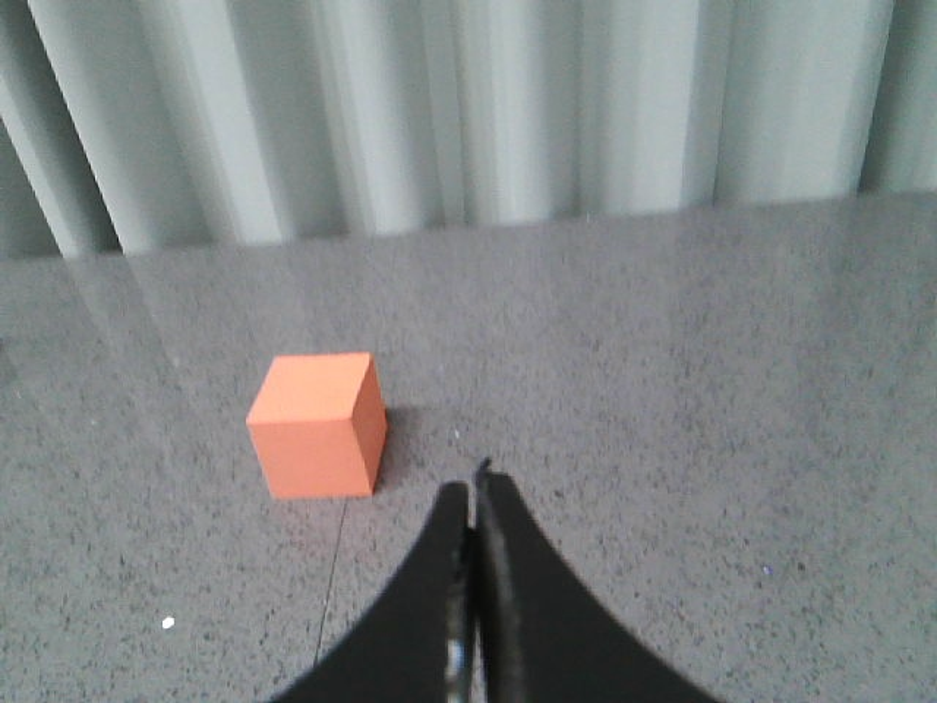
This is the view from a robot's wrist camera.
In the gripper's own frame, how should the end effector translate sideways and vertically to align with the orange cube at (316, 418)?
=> To line the gripper up with the orange cube at (316, 418) in its own frame, it should move 8.6 centimetres to the left and 11.2 centimetres down.
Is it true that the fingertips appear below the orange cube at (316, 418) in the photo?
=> Yes.
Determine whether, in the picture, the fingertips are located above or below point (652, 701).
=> In the picture, the fingertips are above point (652, 701).
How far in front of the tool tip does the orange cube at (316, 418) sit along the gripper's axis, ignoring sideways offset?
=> Counting only the direction the gripper points, the orange cube at (316, 418) is ahead of the jaw tips by 25.9 centimetres.
